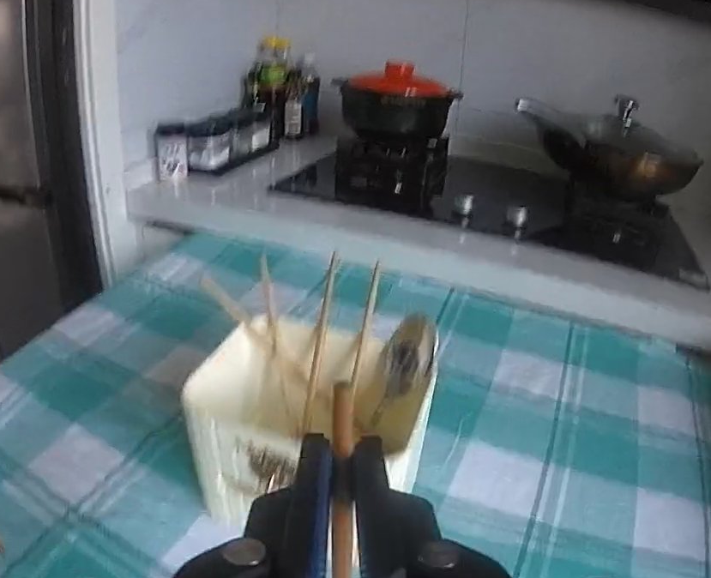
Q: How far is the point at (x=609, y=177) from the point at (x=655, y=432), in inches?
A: 17.4 inches
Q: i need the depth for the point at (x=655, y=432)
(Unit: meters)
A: 0.502 meters
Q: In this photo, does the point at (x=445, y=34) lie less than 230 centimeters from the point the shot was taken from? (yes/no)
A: yes
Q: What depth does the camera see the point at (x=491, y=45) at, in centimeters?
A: 109.3 centimeters
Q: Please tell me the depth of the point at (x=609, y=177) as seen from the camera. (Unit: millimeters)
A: 773 millimeters
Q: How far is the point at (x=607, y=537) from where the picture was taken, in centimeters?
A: 38.6 centimeters
